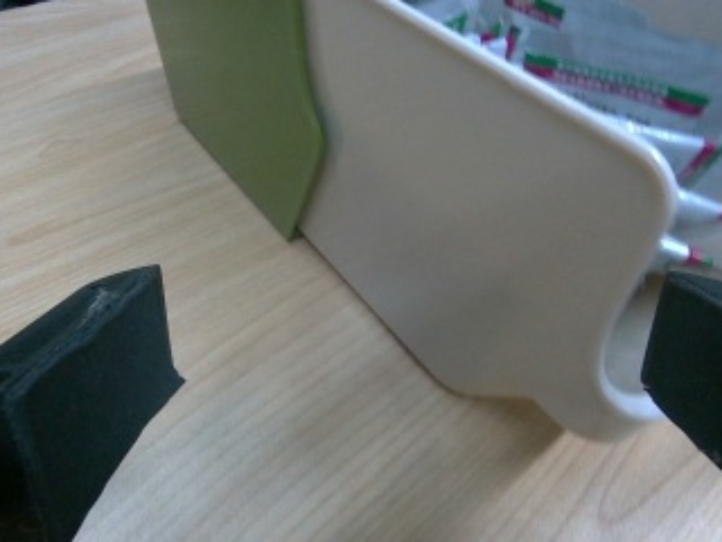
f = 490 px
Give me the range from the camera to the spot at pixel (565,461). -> 15.5 centimeters
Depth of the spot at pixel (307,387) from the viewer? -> 16.9 centimeters
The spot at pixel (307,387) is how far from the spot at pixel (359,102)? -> 9.5 centimeters
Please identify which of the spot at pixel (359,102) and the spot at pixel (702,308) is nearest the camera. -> the spot at pixel (702,308)
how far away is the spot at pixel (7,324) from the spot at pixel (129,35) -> 24.0 centimeters
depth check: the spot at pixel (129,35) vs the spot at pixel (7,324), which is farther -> the spot at pixel (129,35)
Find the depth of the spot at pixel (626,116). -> 17.6 centimeters
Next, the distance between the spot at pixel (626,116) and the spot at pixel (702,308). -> 13.3 centimeters
